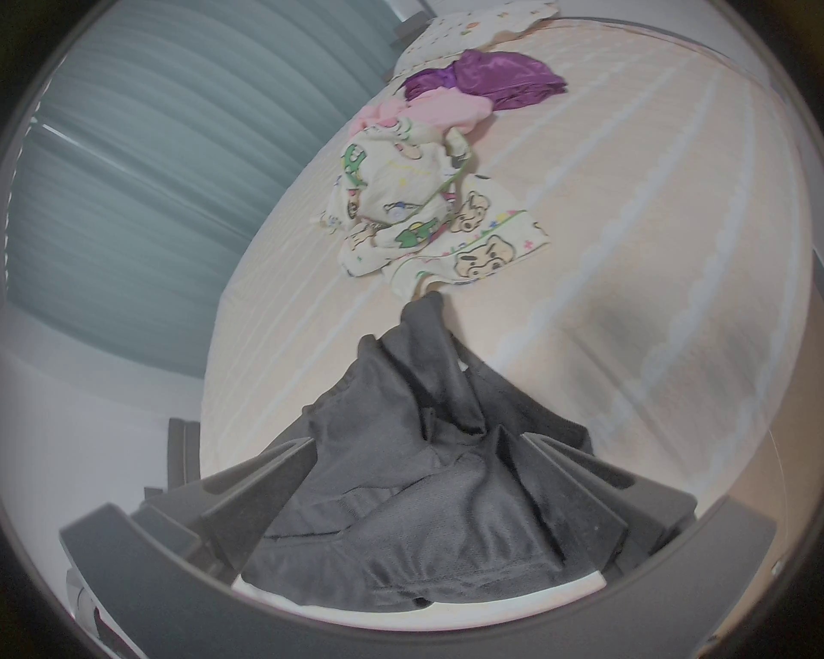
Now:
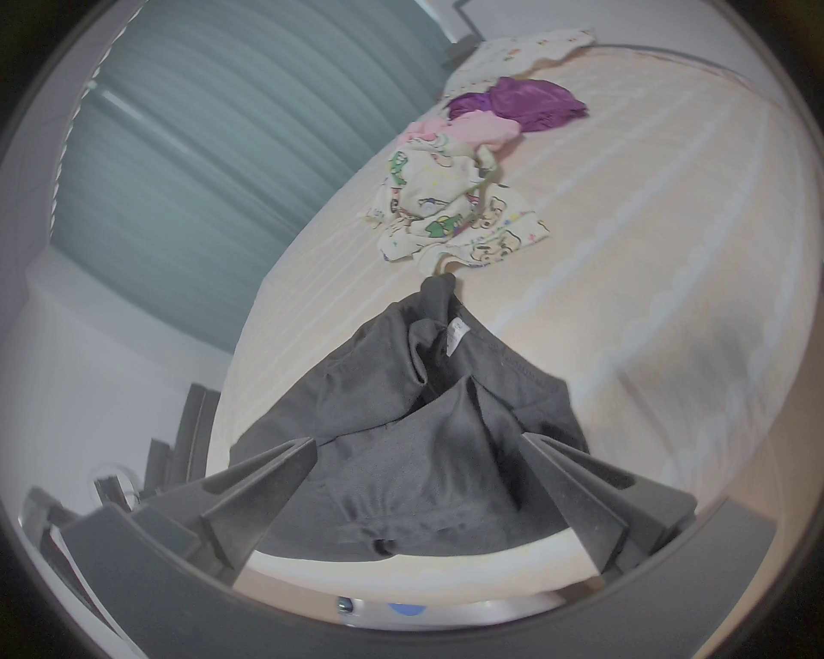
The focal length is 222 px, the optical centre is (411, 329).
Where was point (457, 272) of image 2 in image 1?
[441, 291]
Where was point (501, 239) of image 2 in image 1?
[489, 246]
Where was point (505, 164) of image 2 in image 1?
[479, 149]
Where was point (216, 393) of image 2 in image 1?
[196, 424]
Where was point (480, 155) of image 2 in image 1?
[450, 139]
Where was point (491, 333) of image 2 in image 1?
[494, 371]
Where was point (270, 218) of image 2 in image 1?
[219, 228]
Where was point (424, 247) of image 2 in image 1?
[395, 260]
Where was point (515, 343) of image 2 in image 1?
[525, 382]
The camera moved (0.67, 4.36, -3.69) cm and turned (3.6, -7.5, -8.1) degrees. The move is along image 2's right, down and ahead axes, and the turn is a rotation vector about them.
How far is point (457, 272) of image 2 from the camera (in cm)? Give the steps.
Same point in image 1: (441, 291)
Lens distortion: small
Without the rotation = (441, 291) rotated by (-3.6, 7.5, 8.1) degrees = (475, 311)
Shift in y = 311 - 272 = 39 px
Pixels from centre = 311 - 329 = -18 px
Depth = (focal length * move down - pixels from centre * move ahead) / shift = (222 * 4.36 - (-18) * (-3.69)) / 39 = (967.92 - 66.42) / 39 = 901.5 / 39 = 23.1 cm
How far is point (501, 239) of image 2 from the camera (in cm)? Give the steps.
Same point in image 1: (489, 246)
Lens distortion: too large to triangulate
Depth: about 20.6 cm
